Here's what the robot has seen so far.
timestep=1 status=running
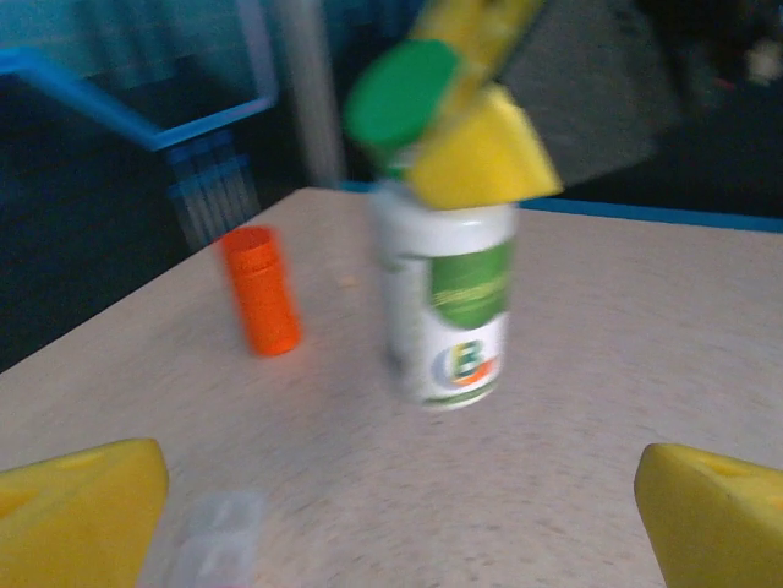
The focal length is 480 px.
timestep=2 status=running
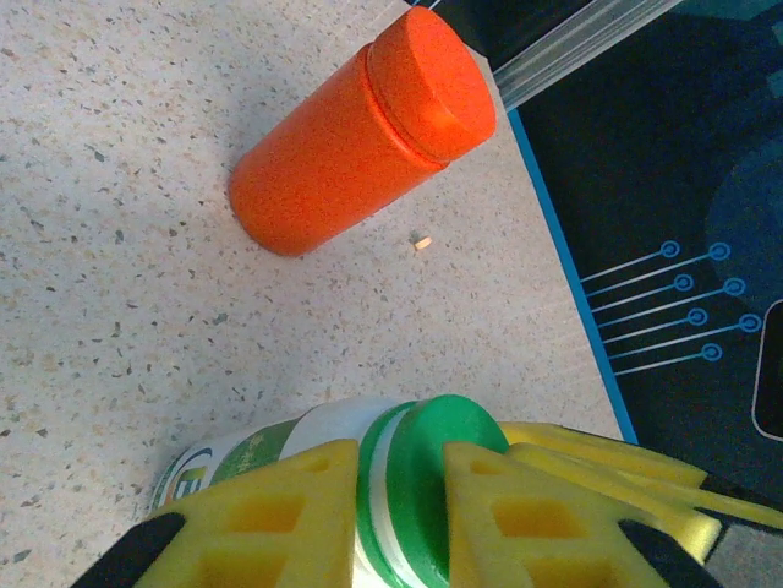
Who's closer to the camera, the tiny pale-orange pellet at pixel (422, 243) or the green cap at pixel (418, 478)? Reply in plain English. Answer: The closer one is the green cap.
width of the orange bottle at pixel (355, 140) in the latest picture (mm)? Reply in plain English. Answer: roughly 49 mm
